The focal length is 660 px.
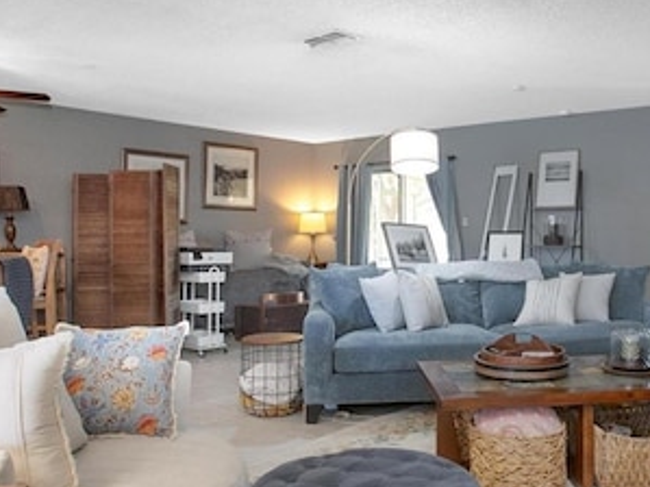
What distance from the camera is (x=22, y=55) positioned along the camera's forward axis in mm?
5065

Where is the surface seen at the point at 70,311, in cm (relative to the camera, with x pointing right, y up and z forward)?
(-246, -68, 718)

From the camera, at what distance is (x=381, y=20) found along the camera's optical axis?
3.84m

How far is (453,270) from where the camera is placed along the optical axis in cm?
466

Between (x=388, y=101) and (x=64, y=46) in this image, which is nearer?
(x=64, y=46)

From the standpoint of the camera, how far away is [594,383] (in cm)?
269

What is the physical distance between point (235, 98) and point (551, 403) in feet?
15.1

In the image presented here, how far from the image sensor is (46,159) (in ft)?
23.2

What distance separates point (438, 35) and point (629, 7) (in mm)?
1180

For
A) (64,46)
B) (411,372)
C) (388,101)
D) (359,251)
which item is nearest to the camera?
(411,372)

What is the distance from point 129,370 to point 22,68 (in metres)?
3.89

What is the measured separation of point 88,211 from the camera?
685cm

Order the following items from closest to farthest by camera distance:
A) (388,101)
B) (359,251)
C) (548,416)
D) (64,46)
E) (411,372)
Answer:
(548,416) < (411,372) < (64,46) < (388,101) < (359,251)

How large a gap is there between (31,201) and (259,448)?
4538 millimetres

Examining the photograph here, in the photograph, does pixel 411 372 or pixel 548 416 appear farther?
pixel 411 372

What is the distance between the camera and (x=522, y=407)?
2.72m

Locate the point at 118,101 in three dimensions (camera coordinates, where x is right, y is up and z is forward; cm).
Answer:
(-189, 136, 675)

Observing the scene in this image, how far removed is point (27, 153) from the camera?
6.97 metres

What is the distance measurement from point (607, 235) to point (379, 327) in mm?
3416

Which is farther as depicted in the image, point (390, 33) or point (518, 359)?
point (390, 33)

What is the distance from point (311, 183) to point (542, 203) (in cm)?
345

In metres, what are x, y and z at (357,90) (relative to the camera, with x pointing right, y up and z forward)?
(0.31, 1.32, 5.73)

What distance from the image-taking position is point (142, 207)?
21.2ft
